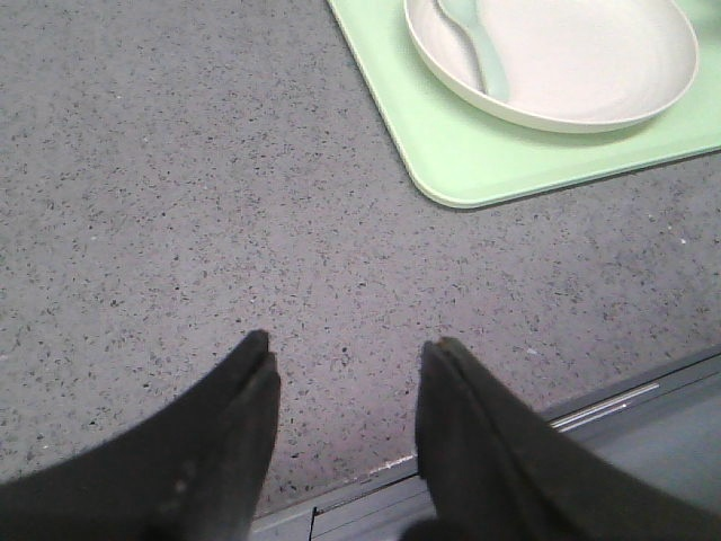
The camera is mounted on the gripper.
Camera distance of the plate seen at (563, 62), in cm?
43.4 cm.
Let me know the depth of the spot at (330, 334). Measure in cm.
Approximately 30.3 cm.
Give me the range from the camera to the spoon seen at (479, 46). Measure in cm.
42.3 cm from the camera.
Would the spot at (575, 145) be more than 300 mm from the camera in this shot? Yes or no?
yes
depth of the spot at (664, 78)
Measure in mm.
Looks like 416 mm.
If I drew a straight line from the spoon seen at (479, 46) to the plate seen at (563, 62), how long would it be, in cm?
Approximately 7.0 cm.
